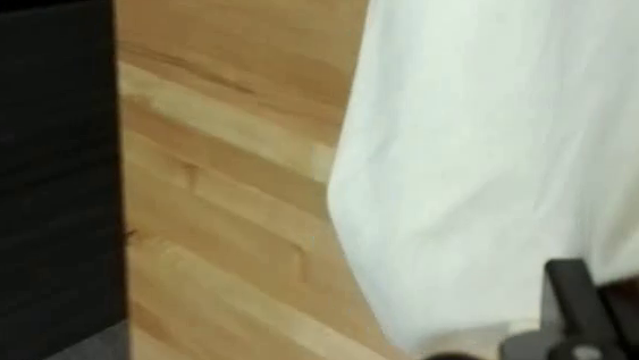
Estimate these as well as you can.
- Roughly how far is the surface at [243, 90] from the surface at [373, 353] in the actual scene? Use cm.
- The surface at [243, 90] and the surface at [373, 353] are 19.6 cm apart.
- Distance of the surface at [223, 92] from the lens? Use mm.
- Along the camera's viewing axis, the surface at [223, 92] is 584 mm out.
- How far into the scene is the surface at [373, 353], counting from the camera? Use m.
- The surface at [373, 353] has a depth from the camera of 0.555 m.
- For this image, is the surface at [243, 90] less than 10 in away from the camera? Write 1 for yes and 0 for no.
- 0
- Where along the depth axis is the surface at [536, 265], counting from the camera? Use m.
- Seen from the camera, the surface at [536, 265] lies at a depth of 0.169 m.
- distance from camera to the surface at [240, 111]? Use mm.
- The distance between the lens and the surface at [240, 111] is 576 mm.
